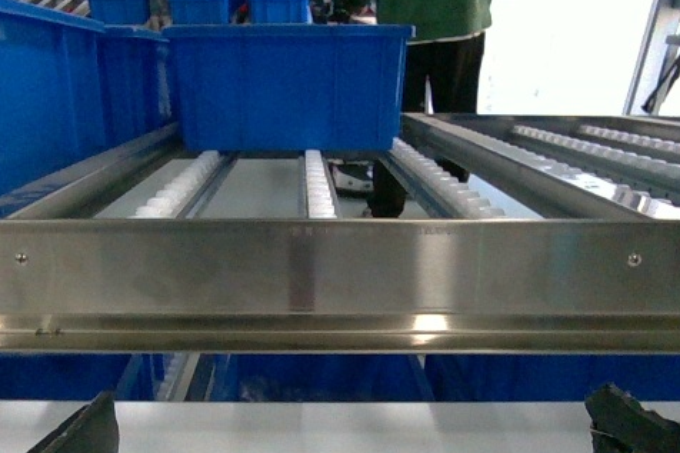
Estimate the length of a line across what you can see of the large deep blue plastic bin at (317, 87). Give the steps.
True size ≈ 32.0 cm
Endpoints: (177, 87), (400, 87)
Apparent size = 400 - 177 = 223 px
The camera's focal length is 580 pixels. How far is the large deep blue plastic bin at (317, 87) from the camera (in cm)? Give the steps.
Depth = focal length * true size / apparent size = 580 * 32.0 / 223 = 83.2 cm
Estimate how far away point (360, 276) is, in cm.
38.0
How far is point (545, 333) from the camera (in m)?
0.404
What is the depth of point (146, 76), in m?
0.858
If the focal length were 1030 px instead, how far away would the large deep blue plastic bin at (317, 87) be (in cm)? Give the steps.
Depth = focal length * true size / apparent size = 1030 * 32.0 / 223 = 147.8 cm
